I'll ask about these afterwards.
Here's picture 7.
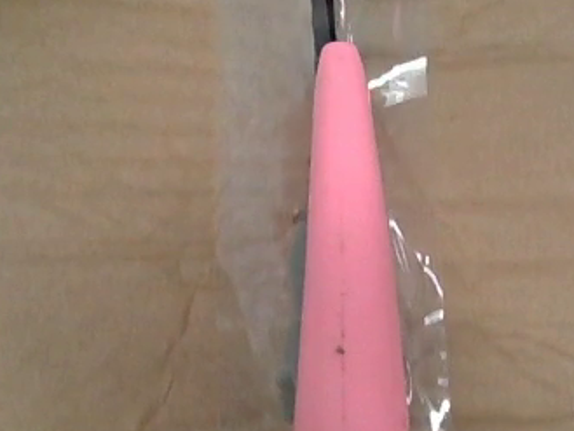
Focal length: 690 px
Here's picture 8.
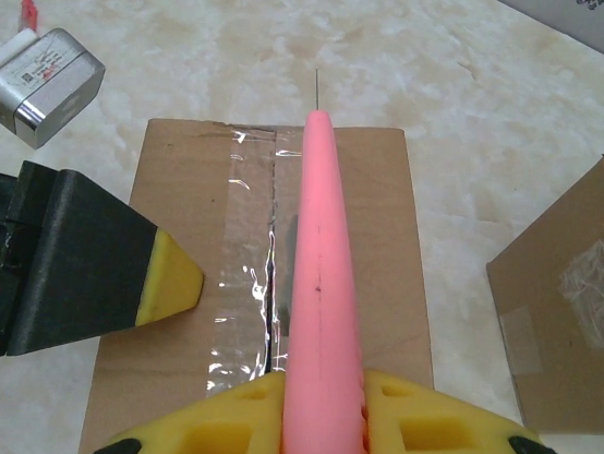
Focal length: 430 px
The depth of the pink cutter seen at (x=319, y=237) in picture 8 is 9.2 cm.
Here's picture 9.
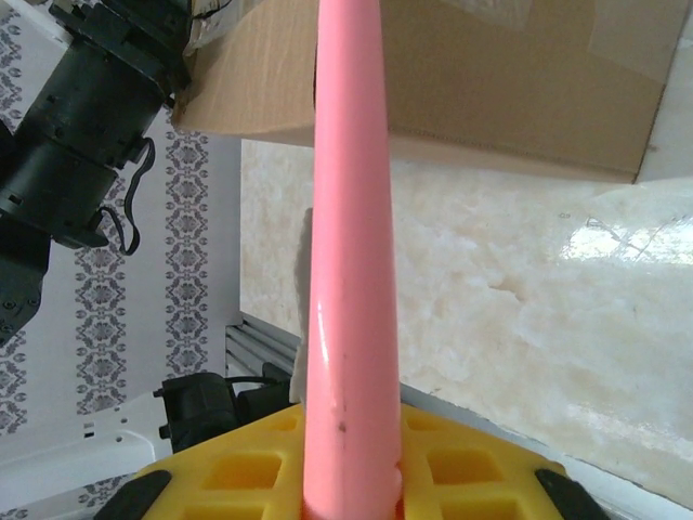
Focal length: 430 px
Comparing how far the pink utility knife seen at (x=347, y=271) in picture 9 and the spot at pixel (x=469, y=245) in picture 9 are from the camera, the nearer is the pink utility knife seen at (x=347, y=271) in picture 9.
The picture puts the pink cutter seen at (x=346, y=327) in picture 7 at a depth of 8.4 cm.
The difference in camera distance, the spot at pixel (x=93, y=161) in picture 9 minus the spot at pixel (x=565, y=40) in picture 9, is 10.9 cm.
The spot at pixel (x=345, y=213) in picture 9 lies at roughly 6.9 cm from the camera.
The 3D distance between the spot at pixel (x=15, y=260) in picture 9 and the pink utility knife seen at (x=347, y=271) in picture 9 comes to 26.7 cm.
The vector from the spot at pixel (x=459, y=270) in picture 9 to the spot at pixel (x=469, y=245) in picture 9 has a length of 1.9 cm.
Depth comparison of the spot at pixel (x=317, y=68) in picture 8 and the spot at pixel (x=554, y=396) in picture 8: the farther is the spot at pixel (x=317, y=68) in picture 8.
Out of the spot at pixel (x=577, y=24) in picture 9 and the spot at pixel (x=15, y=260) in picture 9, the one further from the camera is the spot at pixel (x=15, y=260) in picture 9.
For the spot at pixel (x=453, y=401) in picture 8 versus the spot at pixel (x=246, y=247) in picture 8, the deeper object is the spot at pixel (x=246, y=247) in picture 8.
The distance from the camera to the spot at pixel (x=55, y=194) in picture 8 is 14.1 cm.
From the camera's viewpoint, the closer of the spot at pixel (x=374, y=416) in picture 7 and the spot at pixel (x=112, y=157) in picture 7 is the spot at pixel (x=374, y=416) in picture 7.
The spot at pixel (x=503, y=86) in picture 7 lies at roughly 14.2 cm from the camera.
